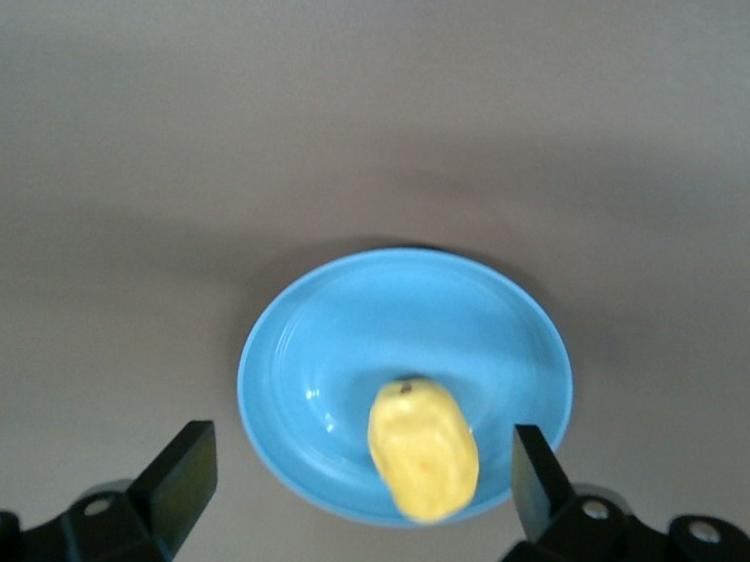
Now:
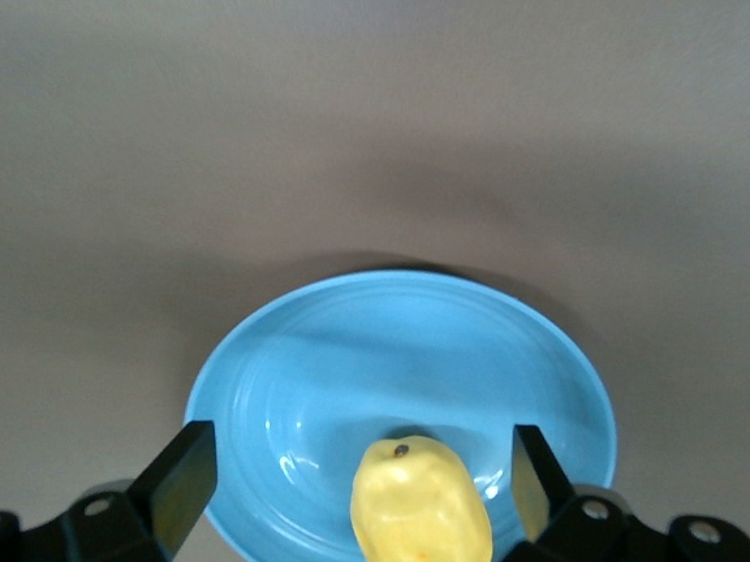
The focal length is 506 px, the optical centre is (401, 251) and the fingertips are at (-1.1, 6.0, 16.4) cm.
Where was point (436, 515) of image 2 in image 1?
[433, 435]
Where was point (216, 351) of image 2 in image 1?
[261, 318]
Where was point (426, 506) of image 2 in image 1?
[426, 428]
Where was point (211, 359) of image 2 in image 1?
[258, 323]
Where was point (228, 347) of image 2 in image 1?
[269, 316]
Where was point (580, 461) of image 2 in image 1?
[546, 398]
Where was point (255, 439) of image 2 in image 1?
[290, 386]
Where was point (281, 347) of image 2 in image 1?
[310, 313]
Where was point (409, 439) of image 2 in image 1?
[412, 380]
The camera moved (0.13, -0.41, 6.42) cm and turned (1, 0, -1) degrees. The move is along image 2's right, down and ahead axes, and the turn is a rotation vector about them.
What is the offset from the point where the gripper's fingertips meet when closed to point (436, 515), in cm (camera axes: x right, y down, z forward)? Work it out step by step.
Match in image 1: (433, 435)
Lens distortion: small
Corrected for the turn = (433, 435) rotated by (-1, 0, 1) degrees = (430, 446)
Disparity in y = 446 - 515 = -69 px
Pixels from centre = 446 - 251 = 195 px
Depth = (focal length * move down - pixels from centre * move ahead) / disparity = (506 * (-0.41) - 195 * 6.42) / (-69) = (-207.46 - 1251.9) / (-69) = -1459.36 / (-69) = 21.2 cm
Right of the camera = (x - centre x) * depth / focal length = (436 - 401) * 21.2 / 506 = 1.5 cm
Down from the camera = (y - centre y) * depth / focal length = (515 - 251) * 21.2 / 506 = 11.1 cm
Offset = (right, down, depth) - fingertips = (1.5, 11.1, 21.2) - (-1.1, 6.0, 16.4) = (2.6, 5.1, 4.8) cm
Between the fingers? no
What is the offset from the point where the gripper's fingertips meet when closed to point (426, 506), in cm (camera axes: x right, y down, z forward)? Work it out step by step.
Match in image 1: (426, 428)
Lens distortion: small
Corrected for the turn = (426, 428) rotated by (-1, 0, 1) degrees = (423, 438)
Disparity in y = 438 - 506 = -68 px
Pixels from centre = 438 - 251 = 187 px
Depth = (focal length * move down - pixels from centre * move ahead) / disparity = (506 * (-0.41) - 187 * 6.42) / (-68) = (-207.46 - 1200.54) / (-68) = -1408 / (-68) = 20.7 cm
Right of the camera = (x - centre x) * depth / focal length = (426 - 401) * 20.7 / 506 = 1.0 cm
Down from the camera = (y - centre y) * depth / focal length = (506 - 251) * 20.7 / 506 = 10.4 cm
Offset = (right, down, depth) - fingertips = (1.0, 10.4, 20.7) - (-1.1, 6.0, 16.4) = (2.1, 4.4, 4.3) cm
Between the fingers? no
